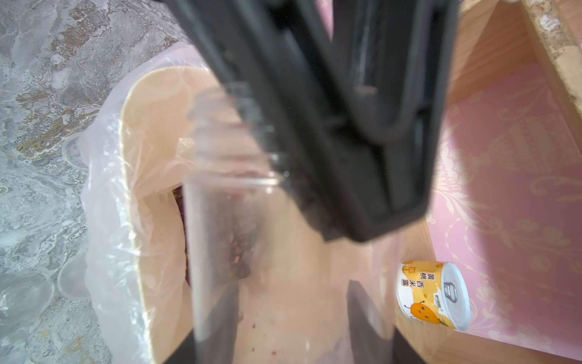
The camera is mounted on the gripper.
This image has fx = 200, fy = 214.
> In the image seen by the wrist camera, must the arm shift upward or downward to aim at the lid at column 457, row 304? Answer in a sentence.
Pointing the TCP at the lid at column 457, row 304 means moving it in the image down.
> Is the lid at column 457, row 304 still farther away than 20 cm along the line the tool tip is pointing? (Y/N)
N
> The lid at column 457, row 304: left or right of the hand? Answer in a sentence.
With respect to the fingers, the lid at column 457, row 304 is located on the right.
